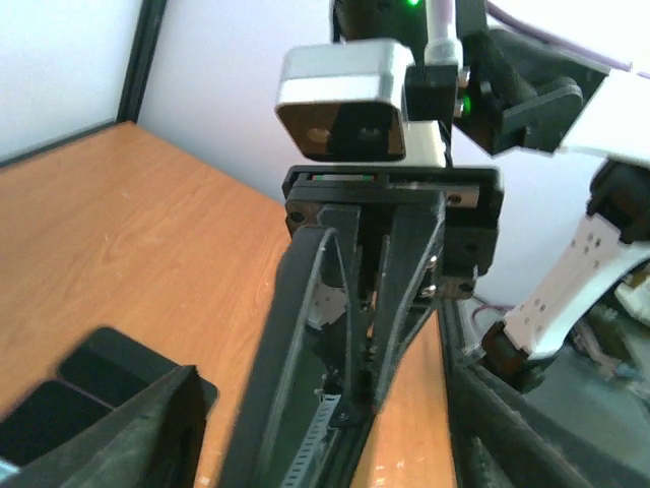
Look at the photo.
Query: Estimate how far from the lens pixel (425, 379) is.
[a] 604 mm
[b] 301 mm
[c] 427 mm
Result: a
Query: Please give distance of pixel (425, 379) from pixel (17, 144).
[a] 374 mm
[b] 702 mm
Result: b
Query: As seen in the photo, which lies farther from the camera: pixel (17, 144) or pixel (551, 321)?
[a] pixel (17, 144)
[b] pixel (551, 321)
Result: a
Query: For pixel (639, 282) and pixel (196, 24), which is farther from the camera?
[a] pixel (196, 24)
[b] pixel (639, 282)
Result: b
Query: Which is nearer in depth, pixel (42, 367) or pixel (550, 113)?
[a] pixel (550, 113)
[b] pixel (42, 367)
Result: a
Query: Estimate, in the real 3D scene, the distance from pixel (550, 113) to pixel (551, 321).
[a] 346 mm
[b] 228 mm
Result: a
